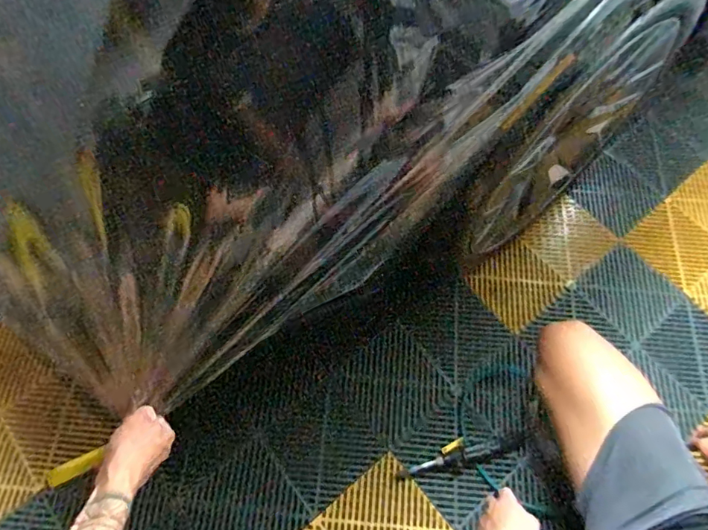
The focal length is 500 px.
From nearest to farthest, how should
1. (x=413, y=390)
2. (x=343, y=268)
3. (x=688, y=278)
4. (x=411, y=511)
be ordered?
(x=343, y=268)
(x=411, y=511)
(x=413, y=390)
(x=688, y=278)

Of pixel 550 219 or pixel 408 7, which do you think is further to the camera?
pixel 550 219

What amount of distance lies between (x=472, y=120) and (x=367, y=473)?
787 mm

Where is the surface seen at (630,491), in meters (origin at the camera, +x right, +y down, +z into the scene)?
(0.412, 0.339, 0.739)

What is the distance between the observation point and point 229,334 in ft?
1.823

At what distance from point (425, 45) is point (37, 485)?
1.127 m

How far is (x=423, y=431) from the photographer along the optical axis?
1.063m

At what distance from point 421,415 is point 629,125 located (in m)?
1.008

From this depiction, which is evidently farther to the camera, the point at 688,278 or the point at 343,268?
the point at 688,278

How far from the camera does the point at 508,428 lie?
105.6cm

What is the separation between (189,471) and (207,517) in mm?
98

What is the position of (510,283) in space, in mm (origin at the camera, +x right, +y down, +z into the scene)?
(387, 47, 1221)

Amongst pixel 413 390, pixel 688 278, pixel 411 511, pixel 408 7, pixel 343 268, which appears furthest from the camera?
pixel 688 278

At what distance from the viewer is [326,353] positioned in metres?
1.123

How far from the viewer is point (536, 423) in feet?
3.477

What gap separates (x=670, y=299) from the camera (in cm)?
121.4

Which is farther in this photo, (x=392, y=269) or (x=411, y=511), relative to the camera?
(x=392, y=269)

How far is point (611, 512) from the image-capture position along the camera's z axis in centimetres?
73.4

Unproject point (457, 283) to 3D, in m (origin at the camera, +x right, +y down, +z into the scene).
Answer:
(0.249, 0.046, 1.192)

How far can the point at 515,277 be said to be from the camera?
1.232 meters

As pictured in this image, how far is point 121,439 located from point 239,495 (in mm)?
580

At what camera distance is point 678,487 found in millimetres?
708

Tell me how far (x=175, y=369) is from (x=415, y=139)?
14.19 inches
